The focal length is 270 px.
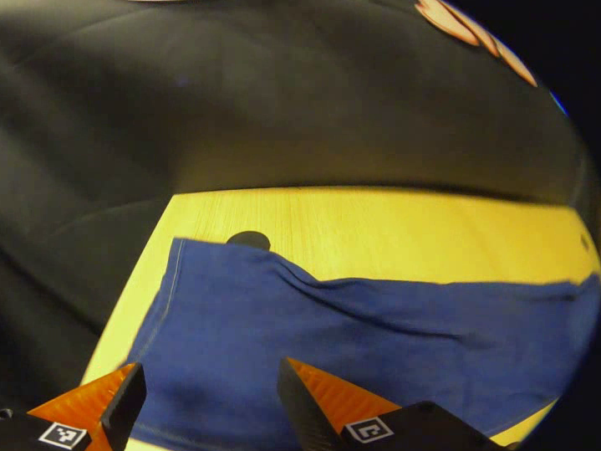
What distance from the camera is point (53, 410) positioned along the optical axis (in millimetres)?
42

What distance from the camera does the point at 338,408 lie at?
0.270ft

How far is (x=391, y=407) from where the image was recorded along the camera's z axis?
0.268ft

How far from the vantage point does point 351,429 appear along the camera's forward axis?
6.3cm

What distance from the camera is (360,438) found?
0.057 metres

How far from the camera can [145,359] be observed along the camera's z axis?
182 millimetres
